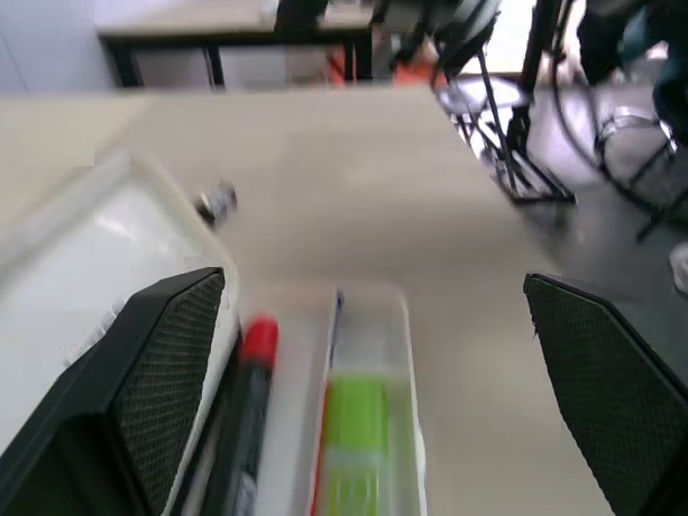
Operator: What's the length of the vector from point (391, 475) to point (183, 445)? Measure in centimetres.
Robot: Around 11.5 centimetres.
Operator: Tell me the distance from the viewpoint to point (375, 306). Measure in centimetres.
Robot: I'd estimate 24.4 centimetres.
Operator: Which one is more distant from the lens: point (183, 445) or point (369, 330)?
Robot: It's point (369, 330).
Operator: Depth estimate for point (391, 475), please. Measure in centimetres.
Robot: Looks like 17.0 centimetres.
